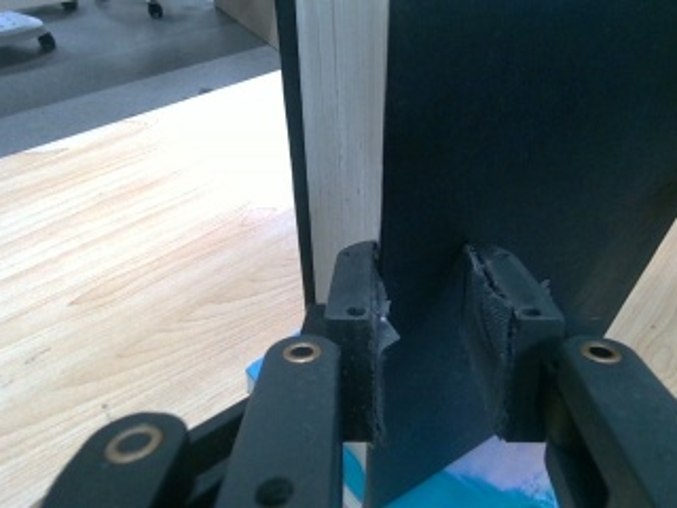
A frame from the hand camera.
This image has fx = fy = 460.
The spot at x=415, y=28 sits 71 mm from the camera.
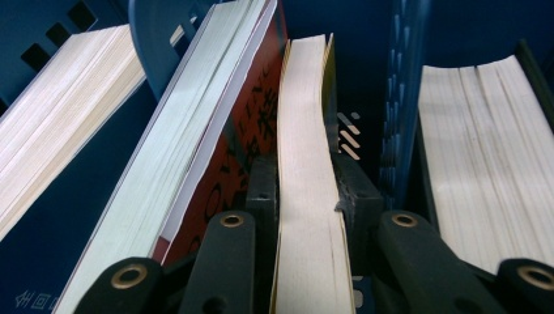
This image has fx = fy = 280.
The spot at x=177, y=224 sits 67 mm from the camera.
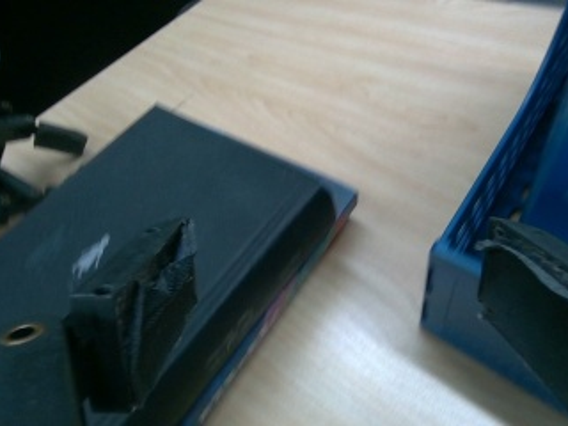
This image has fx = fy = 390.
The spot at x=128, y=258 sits 75 mm from the camera.
